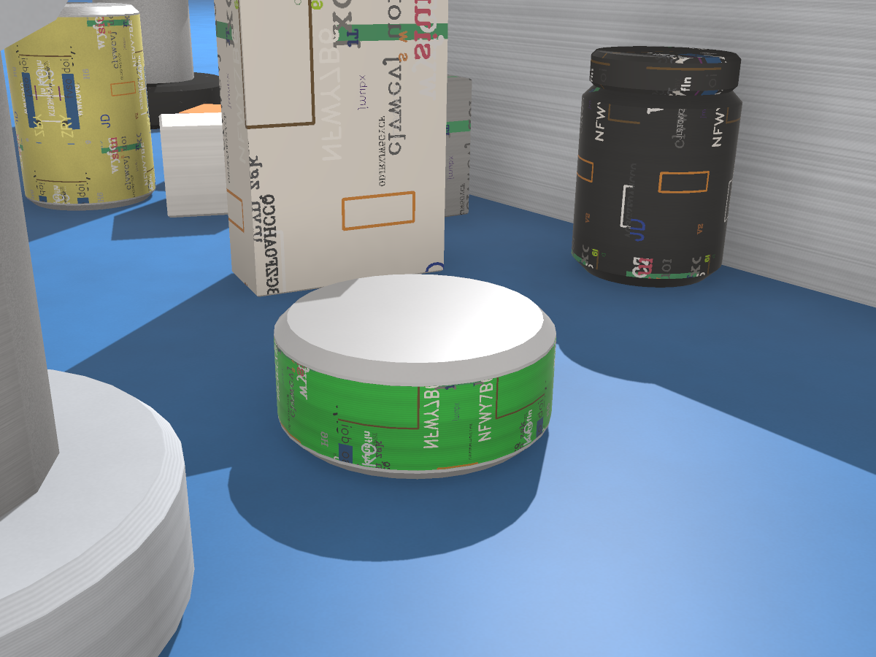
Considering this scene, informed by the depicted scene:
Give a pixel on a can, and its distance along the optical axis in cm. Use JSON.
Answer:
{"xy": [83, 109], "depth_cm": 51.5}

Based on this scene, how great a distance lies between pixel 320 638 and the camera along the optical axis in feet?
0.652

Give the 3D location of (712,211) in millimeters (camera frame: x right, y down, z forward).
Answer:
(120, -51, 410)

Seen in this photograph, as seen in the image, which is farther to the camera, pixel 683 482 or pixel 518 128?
pixel 518 128

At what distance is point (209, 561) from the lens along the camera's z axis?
0.735 feet

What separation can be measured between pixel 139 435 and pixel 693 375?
0.651ft

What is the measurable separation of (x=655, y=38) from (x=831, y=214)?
12.2cm

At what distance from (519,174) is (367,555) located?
36.1cm

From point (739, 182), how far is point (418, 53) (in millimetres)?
161

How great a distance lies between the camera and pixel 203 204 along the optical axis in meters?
0.526

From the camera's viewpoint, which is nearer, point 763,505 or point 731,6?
point 763,505

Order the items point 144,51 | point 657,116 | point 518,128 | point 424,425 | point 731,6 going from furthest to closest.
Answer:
point 144,51
point 518,128
point 731,6
point 657,116
point 424,425

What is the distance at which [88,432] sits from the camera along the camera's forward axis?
20.9 centimetres

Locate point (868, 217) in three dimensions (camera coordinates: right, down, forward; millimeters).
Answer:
(181, -46, 395)

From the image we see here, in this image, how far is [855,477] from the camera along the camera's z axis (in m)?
0.265

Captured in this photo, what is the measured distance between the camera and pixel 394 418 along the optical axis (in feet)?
0.821

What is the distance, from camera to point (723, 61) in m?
0.390

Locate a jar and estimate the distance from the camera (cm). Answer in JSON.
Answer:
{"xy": [655, 164], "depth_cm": 39.7}

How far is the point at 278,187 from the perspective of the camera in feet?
1.278
